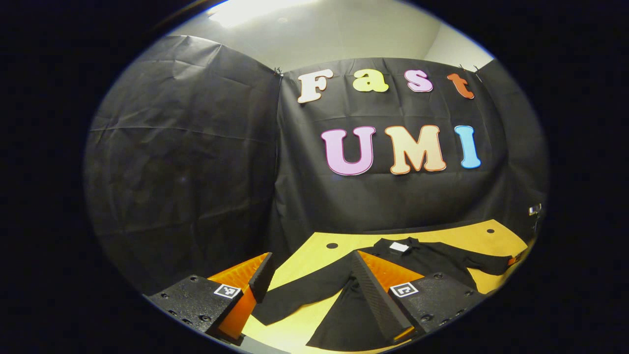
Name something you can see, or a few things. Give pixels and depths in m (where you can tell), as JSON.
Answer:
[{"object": "black garment", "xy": [427, 263], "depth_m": 0.344}, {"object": "small white tag", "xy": [399, 247], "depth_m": 0.495}, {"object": "bench", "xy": [467, 236]}]

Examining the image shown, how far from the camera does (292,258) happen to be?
511 millimetres

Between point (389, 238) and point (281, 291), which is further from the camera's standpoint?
point (389, 238)

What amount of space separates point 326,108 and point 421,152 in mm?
637

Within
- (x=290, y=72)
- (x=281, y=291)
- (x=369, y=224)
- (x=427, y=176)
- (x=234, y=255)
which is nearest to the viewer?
(x=281, y=291)

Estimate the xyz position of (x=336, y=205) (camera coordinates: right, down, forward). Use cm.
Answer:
(12.7, 17.3, 85.3)

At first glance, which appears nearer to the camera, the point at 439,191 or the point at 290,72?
the point at 439,191

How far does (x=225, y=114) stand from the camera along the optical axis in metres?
0.59

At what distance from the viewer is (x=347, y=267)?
427mm

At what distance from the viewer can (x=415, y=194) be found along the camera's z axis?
27.20 inches

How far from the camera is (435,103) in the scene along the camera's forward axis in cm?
60.3

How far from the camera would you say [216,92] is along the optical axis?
52.5cm

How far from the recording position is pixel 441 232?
0.53 metres

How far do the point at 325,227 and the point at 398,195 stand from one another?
46.6cm

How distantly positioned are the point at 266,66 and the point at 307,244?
136.3cm

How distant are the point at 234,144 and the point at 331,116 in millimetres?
582

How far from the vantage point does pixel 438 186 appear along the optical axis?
2.080 feet

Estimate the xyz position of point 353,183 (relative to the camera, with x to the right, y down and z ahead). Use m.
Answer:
(0.211, 0.031, 0.816)
